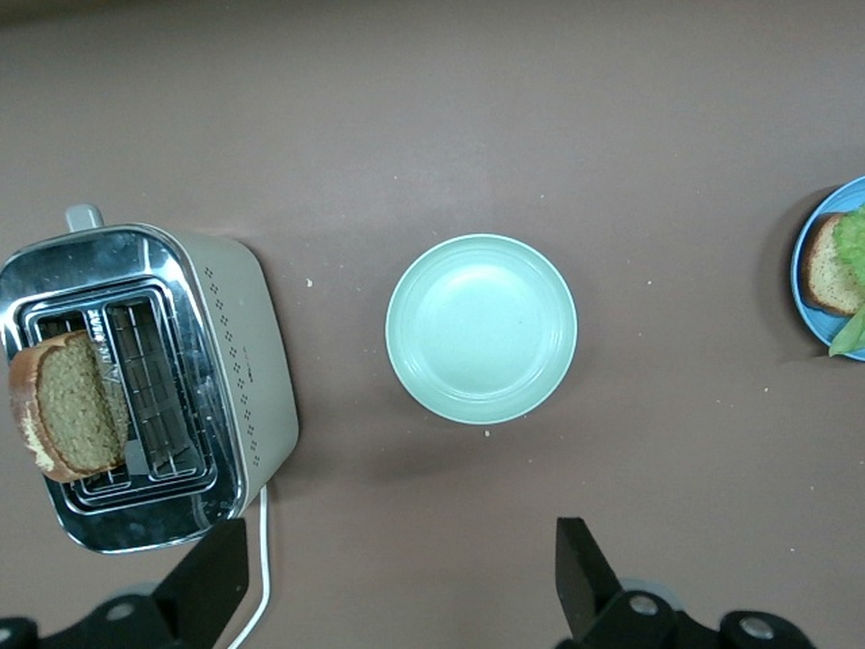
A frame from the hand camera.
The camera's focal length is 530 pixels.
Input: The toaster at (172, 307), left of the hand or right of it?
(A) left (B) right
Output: A
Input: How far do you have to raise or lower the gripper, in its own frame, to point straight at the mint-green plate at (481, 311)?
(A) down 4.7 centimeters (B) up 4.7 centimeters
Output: B
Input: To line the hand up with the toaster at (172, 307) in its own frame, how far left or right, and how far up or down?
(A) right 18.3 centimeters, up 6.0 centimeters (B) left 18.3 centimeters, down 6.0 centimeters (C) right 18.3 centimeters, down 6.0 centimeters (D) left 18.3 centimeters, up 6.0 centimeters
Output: D
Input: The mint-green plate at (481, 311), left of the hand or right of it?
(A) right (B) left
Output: A
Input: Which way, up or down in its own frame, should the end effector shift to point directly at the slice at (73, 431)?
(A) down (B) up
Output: A
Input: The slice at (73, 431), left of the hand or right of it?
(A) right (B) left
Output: B
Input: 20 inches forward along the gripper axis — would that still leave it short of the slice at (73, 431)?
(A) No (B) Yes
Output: A
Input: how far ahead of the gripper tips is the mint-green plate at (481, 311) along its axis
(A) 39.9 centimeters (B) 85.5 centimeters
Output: A
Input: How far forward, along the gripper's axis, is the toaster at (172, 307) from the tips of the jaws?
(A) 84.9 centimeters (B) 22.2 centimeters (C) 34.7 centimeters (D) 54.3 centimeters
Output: B
